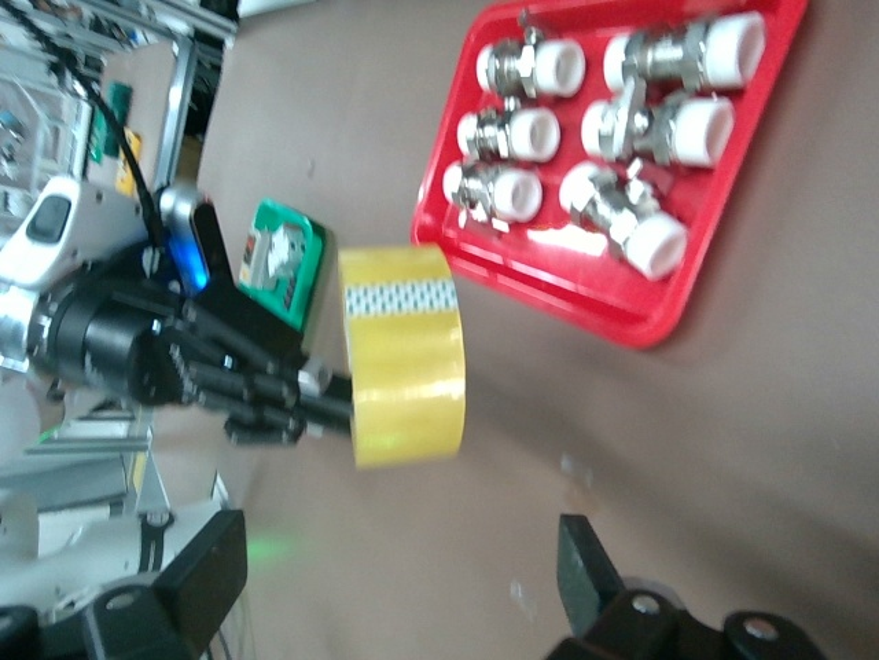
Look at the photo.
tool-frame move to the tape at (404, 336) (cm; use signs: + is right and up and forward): [-1, 5, 10]
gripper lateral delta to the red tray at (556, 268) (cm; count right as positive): 11
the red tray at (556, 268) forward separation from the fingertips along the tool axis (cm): 32
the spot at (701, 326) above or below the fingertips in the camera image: above
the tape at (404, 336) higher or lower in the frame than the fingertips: higher
